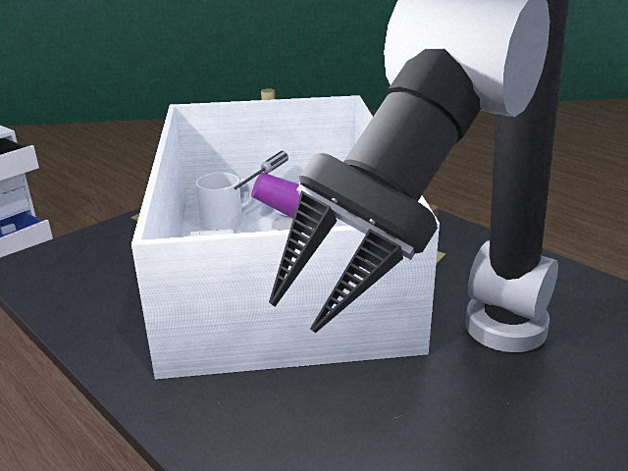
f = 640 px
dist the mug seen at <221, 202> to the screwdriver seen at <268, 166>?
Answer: Roughly 15.9 cm
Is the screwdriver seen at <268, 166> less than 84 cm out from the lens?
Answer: No
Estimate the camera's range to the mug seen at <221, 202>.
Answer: Roughly 127.6 cm
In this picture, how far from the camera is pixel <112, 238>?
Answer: Roughly 129.6 cm
